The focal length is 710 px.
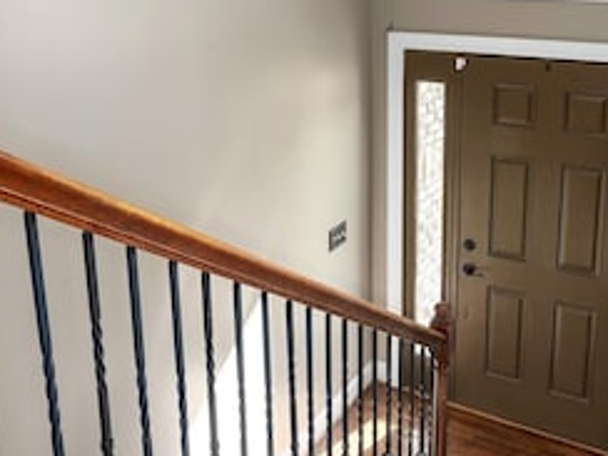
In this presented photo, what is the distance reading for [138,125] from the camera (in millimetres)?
2741

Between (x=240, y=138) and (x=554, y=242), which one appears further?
(x=554, y=242)

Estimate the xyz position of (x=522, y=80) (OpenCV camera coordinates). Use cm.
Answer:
(117, -79, 367)

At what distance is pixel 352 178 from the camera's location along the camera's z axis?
13.8 feet

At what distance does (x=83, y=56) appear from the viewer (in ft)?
8.06

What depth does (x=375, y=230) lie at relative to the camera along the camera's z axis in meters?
4.47

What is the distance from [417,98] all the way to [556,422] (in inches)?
79.3

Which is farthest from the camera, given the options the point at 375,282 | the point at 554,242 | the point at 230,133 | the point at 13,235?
the point at 375,282

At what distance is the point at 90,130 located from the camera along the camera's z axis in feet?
8.41

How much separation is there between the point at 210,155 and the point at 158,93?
1.38 ft

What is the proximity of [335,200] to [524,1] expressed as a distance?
151 cm

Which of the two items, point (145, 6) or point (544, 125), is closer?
point (145, 6)

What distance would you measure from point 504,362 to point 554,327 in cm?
40

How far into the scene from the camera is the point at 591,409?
13.2 feet

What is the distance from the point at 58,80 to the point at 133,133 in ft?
1.29

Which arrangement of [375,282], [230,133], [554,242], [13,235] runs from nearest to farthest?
1. [13,235]
2. [230,133]
3. [554,242]
4. [375,282]

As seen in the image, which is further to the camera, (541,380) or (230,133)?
(541,380)

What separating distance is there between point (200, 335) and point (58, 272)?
2.56 ft

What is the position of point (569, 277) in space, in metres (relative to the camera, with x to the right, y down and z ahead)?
(1.46, 0.26, 3.89)

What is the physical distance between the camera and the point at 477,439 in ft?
14.1

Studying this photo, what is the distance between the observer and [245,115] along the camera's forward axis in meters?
3.27

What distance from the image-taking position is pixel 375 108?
4.19 meters

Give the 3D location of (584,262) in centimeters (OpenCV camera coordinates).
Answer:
(152, 18, 382)
